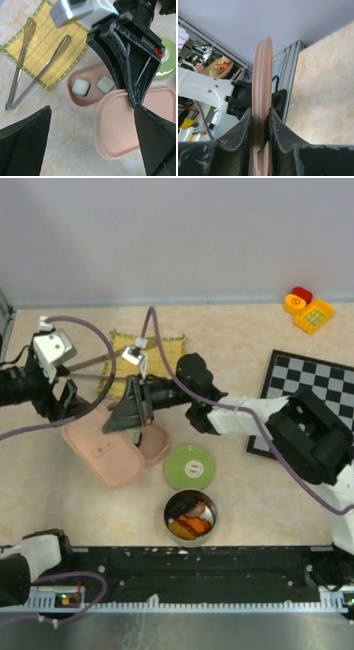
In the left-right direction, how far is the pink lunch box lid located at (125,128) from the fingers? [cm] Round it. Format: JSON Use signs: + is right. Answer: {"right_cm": 5}
